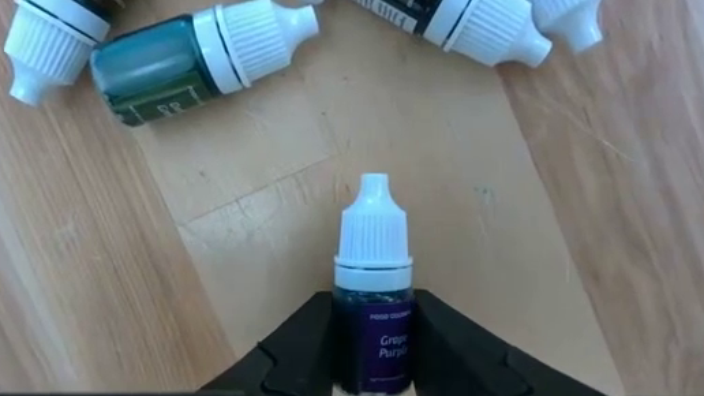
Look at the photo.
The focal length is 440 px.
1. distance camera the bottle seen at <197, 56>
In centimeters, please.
Approximately 9.1 centimeters.
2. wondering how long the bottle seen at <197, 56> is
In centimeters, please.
Around 4.8 centimeters, longest side.
